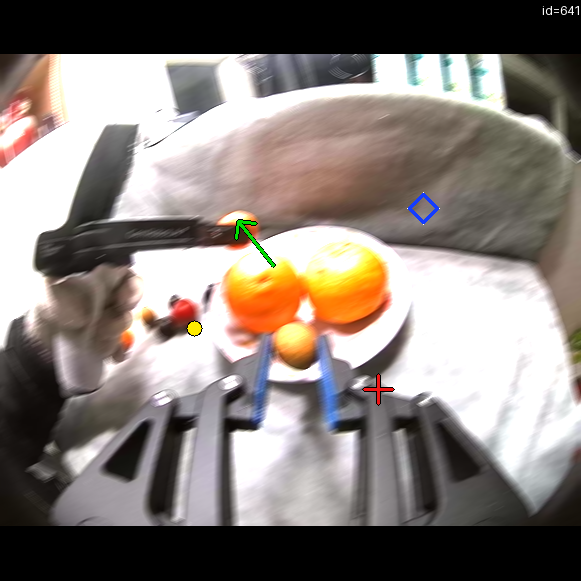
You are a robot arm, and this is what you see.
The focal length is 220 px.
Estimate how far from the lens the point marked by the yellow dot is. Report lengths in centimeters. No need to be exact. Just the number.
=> 22
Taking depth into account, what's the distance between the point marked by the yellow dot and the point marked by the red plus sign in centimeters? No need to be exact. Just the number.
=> 21
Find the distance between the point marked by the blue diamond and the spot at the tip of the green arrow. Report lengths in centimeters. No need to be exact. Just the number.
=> 20
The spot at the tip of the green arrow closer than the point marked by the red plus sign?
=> No.
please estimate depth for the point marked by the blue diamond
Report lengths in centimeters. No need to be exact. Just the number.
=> 21
